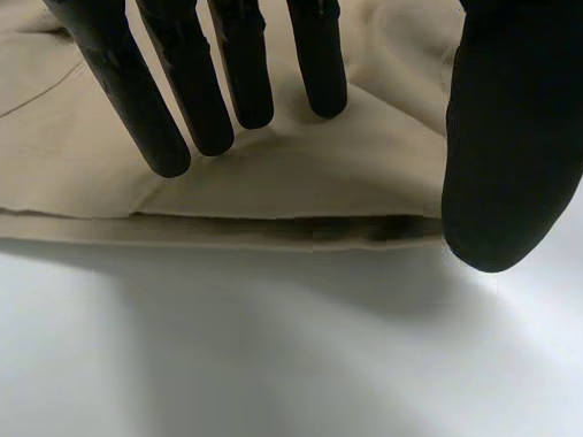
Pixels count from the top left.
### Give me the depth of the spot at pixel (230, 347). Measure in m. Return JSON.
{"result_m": 0.263}

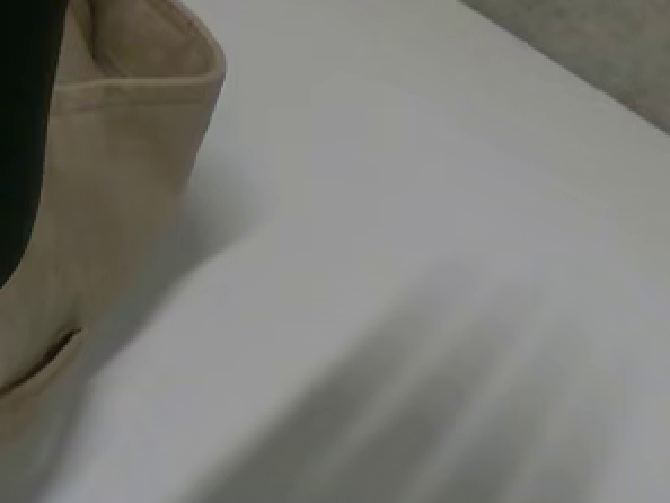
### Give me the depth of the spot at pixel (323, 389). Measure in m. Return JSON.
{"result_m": 0.284}

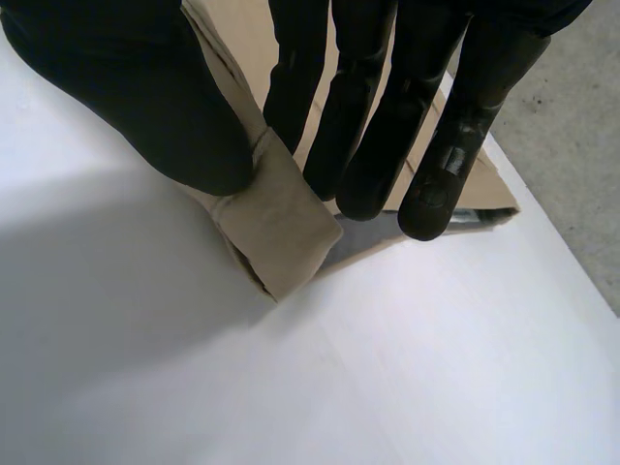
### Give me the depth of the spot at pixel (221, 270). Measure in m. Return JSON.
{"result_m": 0.168}

